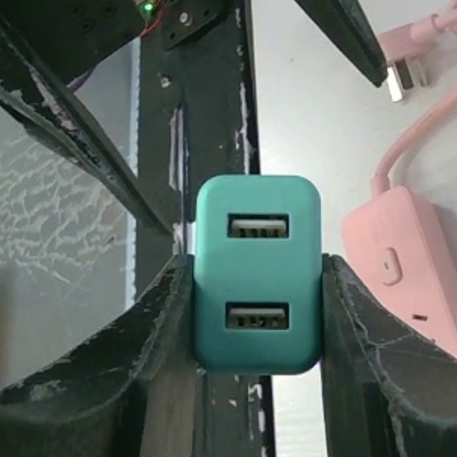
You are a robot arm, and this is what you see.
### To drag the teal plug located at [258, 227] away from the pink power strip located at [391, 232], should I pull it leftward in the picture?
yes

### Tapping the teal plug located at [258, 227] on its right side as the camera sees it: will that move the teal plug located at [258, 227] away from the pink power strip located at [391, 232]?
yes

